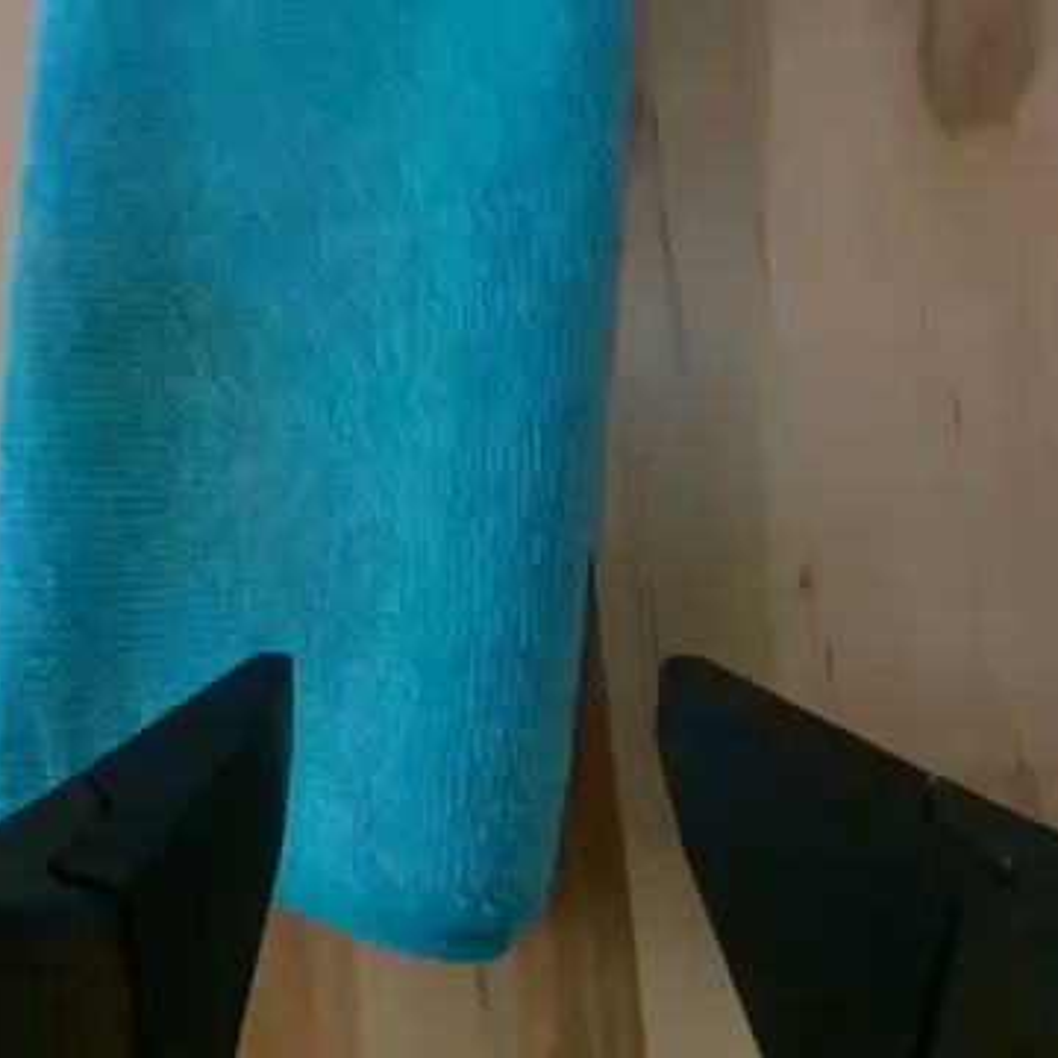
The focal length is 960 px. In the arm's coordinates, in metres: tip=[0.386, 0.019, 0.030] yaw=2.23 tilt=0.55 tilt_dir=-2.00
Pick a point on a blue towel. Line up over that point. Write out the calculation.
Blue towel: pixel (298, 445)
Spot straight below the gripper: (528, 697)
Offset right in the picture ≈ -0.036 m
Offset up in the picture ≈ 0.040 m
Picture right, in the arm's axes = (cos(yaw), sin(yaw)) = (cos(2.23), sin(2.23)) = (-0.612, 0.790)
Picture up, in the arm's axes = (-sin(yaw), cos(yaw)) = (-0.790, -0.612)
Move = offset right * picture right + offset up * picture up = -0.036 * (-0.612, 0.790) + 0.040 * (-0.790, -0.612) = (-0.010, -0.053) m
Goal = tip + move = (0.386, 0.019) + (-0.010, -0.053) = (0.376, -0.034) m
Length of the move = sqrt((-0.010)^2 + (-0.053)^2) = 0.054 m
Already lined up (within 0.02 m)? 0.054 >= 0.02, so no
